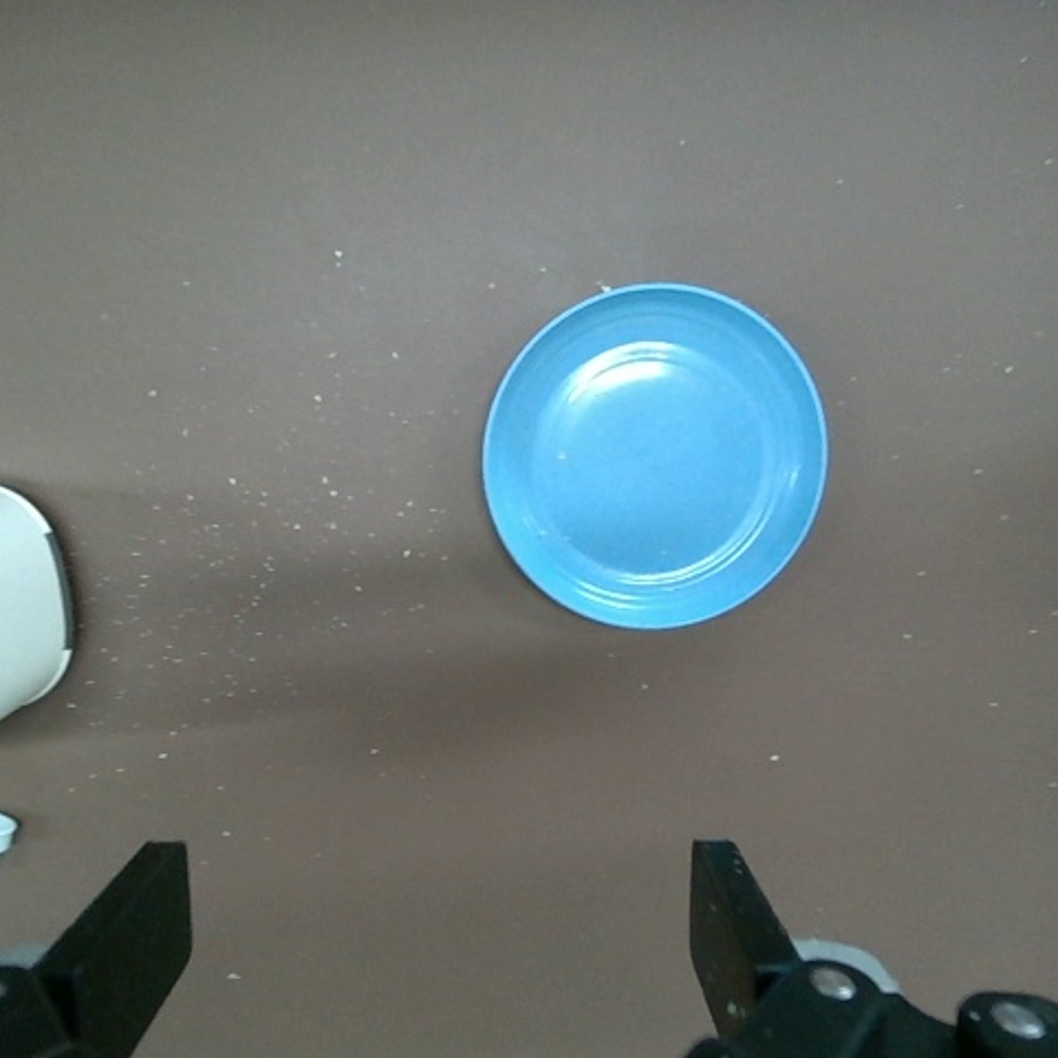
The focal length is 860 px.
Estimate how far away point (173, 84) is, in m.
0.468
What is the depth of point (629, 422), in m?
0.503
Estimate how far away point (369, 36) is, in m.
0.470
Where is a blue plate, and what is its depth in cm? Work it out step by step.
Location: (657, 430)
Edges: (483, 456), (825, 456)
Size in the image = 825 − 483 = 342 px
True size ≈ 19.8 cm
Distance = focal length × true size / size in the image = 860 × 19.8 / 342 = 49.8 cm
